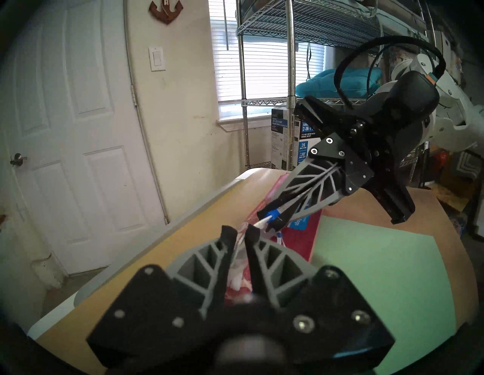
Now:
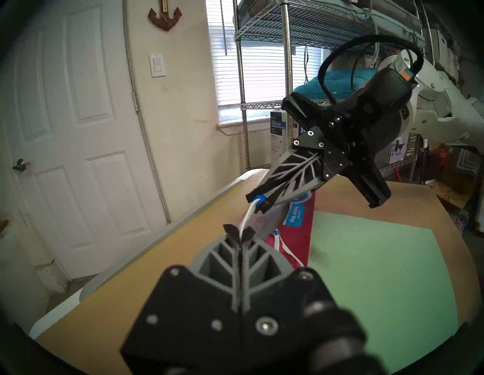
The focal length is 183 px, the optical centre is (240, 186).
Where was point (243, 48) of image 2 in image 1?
[246, 43]
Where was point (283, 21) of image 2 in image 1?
[288, 17]
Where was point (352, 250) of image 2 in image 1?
[354, 257]
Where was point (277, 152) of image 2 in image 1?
[277, 150]
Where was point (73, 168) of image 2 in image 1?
[70, 162]
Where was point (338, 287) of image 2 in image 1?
hidden
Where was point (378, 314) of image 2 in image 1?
hidden
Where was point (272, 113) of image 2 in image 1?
[273, 111]
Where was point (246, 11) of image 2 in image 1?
[249, 5]
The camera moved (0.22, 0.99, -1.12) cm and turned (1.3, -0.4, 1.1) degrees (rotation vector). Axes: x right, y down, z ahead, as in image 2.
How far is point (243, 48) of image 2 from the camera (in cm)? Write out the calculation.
Match in image 1: (246, 43)
Lens distortion: too large to triangulate
Depth ≈ 99.8 cm
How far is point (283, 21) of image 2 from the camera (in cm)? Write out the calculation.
Match in image 1: (288, 17)
Lens distortion: too large to triangulate
Depth ≈ 51.5 cm
